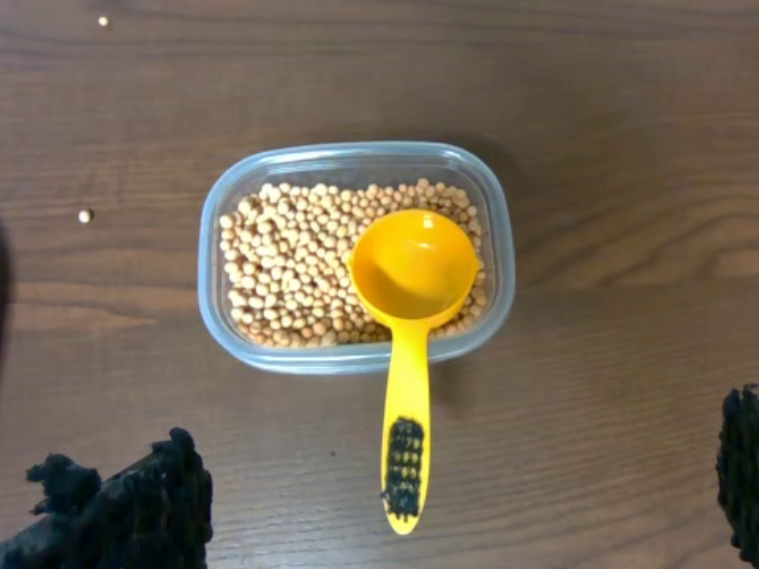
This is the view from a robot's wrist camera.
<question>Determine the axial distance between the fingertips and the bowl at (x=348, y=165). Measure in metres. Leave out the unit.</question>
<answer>0.212</answer>
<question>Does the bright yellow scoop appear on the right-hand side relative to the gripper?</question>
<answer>no</answer>
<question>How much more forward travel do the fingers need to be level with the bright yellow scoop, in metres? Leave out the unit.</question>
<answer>0.184</answer>
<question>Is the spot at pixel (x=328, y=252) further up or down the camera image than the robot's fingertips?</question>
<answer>up</answer>
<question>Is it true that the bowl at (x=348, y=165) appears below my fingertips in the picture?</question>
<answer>no</answer>
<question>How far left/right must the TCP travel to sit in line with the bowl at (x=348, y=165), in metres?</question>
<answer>0.054 to the left</answer>
